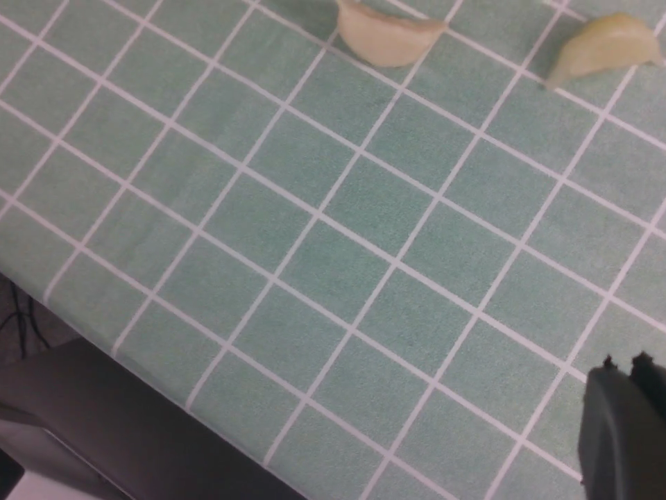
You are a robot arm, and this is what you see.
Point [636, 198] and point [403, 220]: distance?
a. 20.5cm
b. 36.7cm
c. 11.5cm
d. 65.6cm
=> c.
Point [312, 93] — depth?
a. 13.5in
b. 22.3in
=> a.
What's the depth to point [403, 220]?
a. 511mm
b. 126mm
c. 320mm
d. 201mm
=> c.
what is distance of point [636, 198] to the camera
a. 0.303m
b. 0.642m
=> a.
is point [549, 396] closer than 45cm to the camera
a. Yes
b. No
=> a.
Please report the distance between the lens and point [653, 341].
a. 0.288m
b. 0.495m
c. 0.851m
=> a.
